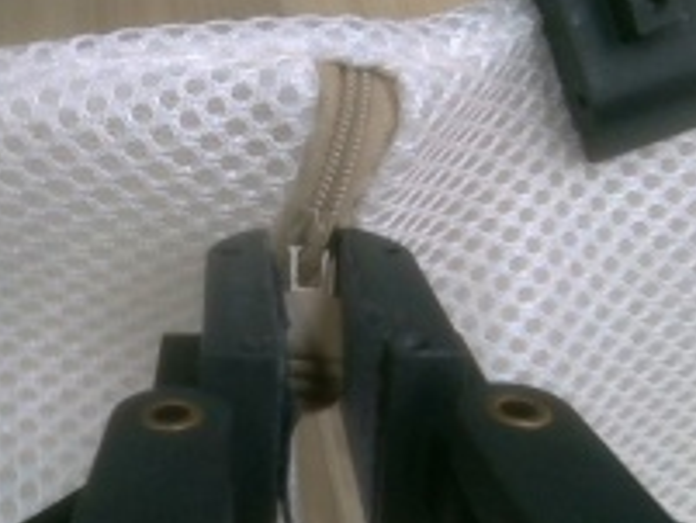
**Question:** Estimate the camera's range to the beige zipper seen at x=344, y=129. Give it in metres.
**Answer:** 0.099

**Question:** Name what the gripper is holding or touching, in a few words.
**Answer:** a zipper's pull tab

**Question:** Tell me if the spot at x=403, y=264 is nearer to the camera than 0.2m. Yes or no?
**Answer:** Yes

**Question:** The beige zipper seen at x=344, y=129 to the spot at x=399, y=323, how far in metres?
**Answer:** 0.031

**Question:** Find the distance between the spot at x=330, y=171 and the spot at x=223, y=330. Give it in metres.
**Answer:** 0.032

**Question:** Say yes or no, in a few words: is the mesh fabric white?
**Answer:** Yes, it's white.

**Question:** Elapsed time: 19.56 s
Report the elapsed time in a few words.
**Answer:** 19.56 s

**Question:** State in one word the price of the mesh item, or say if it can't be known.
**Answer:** Unknown

